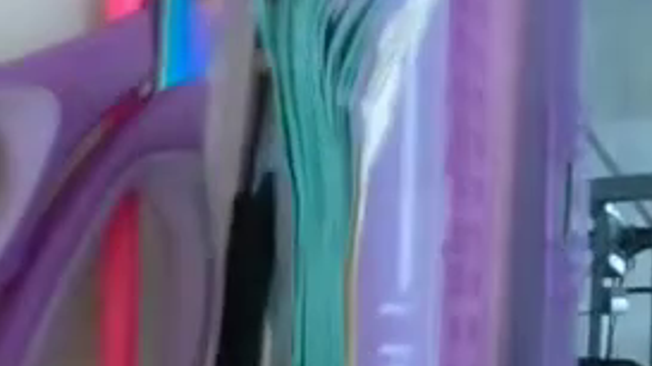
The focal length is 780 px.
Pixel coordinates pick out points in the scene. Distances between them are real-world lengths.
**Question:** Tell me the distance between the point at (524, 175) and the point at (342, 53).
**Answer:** 0.21 metres.

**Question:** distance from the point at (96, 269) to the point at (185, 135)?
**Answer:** 0.03 metres.

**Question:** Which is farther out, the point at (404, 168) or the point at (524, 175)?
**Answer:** The point at (524, 175).

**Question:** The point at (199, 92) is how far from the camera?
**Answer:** 0.14 metres.

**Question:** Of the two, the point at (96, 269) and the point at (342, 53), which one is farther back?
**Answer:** The point at (96, 269).

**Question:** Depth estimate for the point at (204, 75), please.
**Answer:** 0.15 metres.

